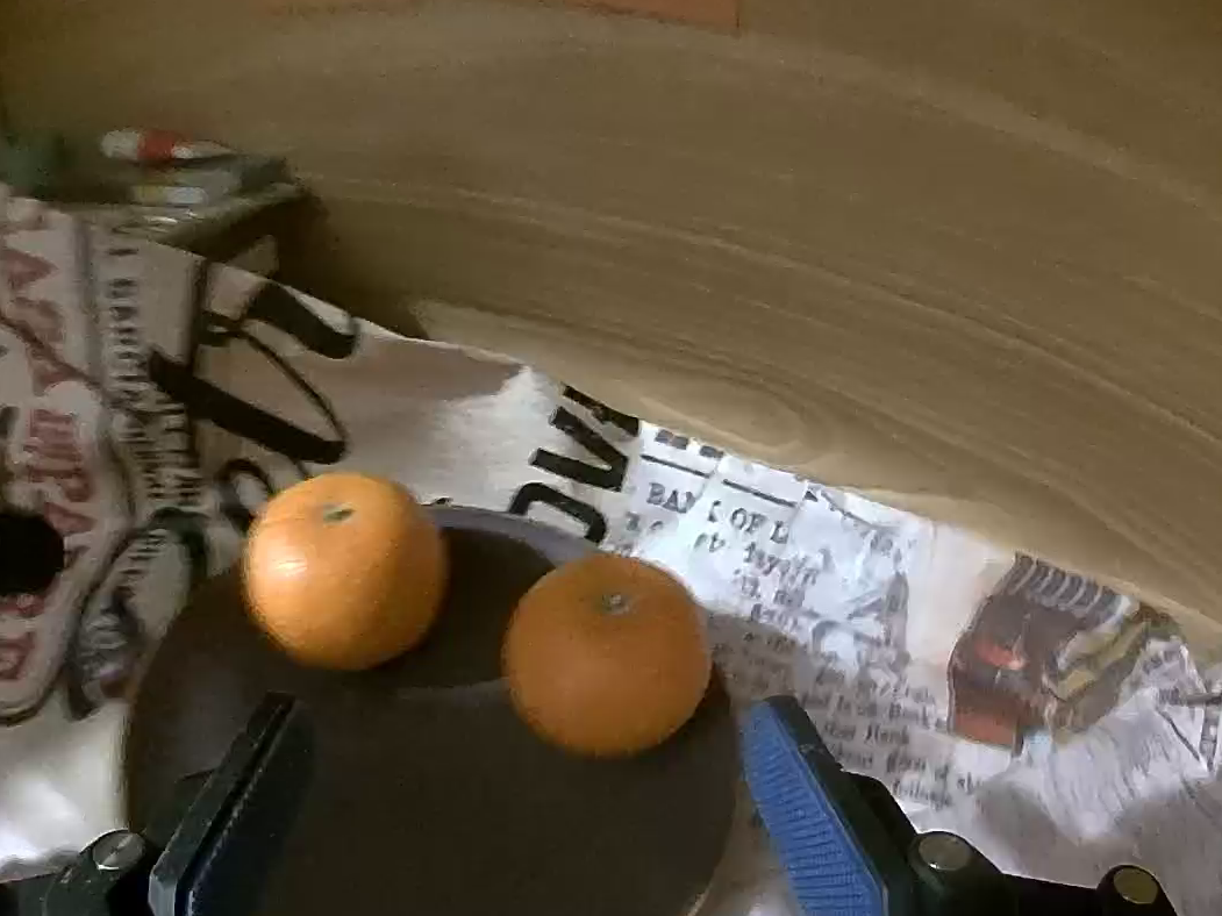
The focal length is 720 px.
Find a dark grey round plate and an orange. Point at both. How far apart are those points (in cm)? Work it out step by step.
Dark grey round plate: at (465, 878), depth ~ 18.6 cm
Orange: at (607, 642), depth ~ 19.9 cm
Offset across the image ~ 7.8 cm
Depth offset = 19.9 - 18.6 = 1.3 cm
Total distance = sqrt(offset across the image**2 + depth offset**2) = sqrt(7.8**2 + 1.3**2) = 7.9 cm
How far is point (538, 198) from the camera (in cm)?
25.6
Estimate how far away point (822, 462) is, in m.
0.275
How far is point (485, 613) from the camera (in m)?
0.257
